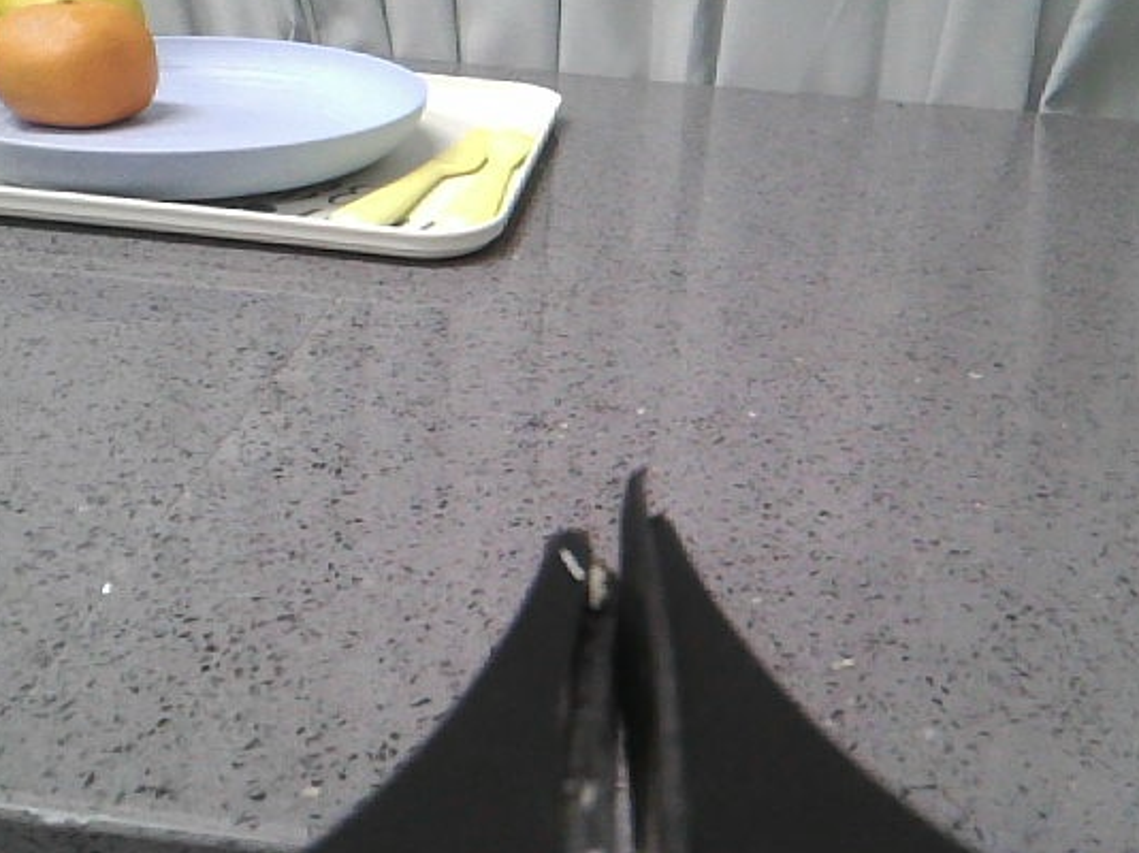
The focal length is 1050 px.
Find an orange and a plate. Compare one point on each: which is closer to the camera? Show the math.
Orange: at (73, 62), depth ≈ 48.8 cm
Plate: at (248, 116), depth ≈ 56.6 cm
Comparison: 48.8 < 56.6
Closer: orange
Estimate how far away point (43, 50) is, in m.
0.48
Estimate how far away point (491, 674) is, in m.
0.08
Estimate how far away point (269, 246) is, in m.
0.42
